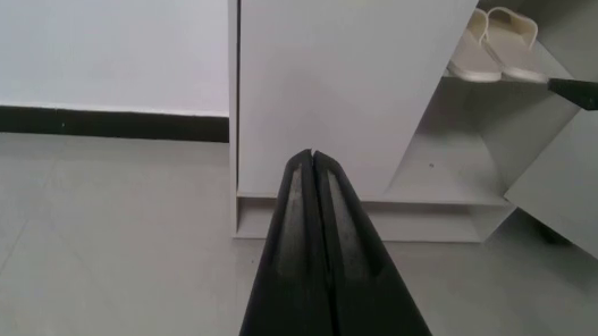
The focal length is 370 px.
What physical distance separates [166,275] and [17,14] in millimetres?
436

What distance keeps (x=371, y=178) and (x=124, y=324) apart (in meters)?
0.384

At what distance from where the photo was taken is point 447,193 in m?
0.549

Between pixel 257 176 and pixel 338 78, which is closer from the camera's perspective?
pixel 338 78

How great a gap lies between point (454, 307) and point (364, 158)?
294 millimetres

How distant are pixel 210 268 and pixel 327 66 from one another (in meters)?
0.351

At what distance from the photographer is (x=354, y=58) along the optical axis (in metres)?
0.358

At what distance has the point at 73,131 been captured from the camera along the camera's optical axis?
2.143ft

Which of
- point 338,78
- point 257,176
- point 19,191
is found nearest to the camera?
point 338,78

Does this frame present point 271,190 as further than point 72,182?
No

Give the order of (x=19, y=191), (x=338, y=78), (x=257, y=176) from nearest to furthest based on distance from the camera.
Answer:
(x=338, y=78) < (x=257, y=176) < (x=19, y=191)

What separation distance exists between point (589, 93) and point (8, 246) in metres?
0.718

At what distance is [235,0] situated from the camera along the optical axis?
1.002 feet

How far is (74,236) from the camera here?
54.6cm

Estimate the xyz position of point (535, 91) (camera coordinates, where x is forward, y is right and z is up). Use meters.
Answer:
(0.511, 0.316, 0.103)

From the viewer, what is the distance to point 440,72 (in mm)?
378

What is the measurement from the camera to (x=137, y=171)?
2.089 feet

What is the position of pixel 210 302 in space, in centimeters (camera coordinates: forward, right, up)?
(51.6, -12.7, -19.2)

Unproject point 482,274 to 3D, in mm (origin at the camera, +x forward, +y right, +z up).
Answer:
(613, 300, -174)

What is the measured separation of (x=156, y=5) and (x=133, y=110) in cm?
19.8

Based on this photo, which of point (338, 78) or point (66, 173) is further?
point (66, 173)

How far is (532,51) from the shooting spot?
493 millimetres

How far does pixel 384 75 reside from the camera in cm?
37.5
